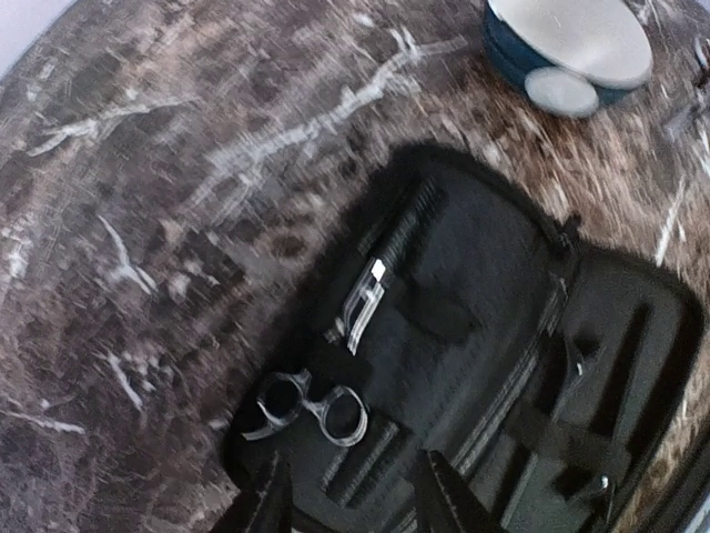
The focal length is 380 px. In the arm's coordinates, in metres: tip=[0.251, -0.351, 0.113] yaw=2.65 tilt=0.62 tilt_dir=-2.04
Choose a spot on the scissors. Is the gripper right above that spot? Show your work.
Scissors: at (282, 399)
Spot straight below the gripper: (356, 413)
Offset right in the image ≈ -0.038 m
Offset up in the image ≈ 0.007 m
Image right, in the arm's axes = (cos(yaw), sin(yaw)) = (cos(2.65), sin(2.65)) = (-0.882, 0.472)
Image up, in the arm's axes = (-sin(yaw), cos(yaw)) = (-0.472, -0.882)
Move = offset right × image right + offset up × image up = -0.038 × (-0.882, 0.472) + 0.007 × (-0.472, -0.882) = (0.030, -0.024) m
Goal = tip + move = (0.251, -0.351) + (0.030, -0.024) = (0.281, -0.375) m
Length of the move = √(0.030² + (-0.024)²) = 0.038 m
Lined up (within 0.02 m)? 0.038 ≥ 0.02, so no
